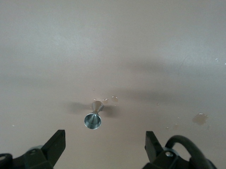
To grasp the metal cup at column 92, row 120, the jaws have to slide left.
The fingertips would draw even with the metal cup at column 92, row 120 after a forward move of 22.8 cm.
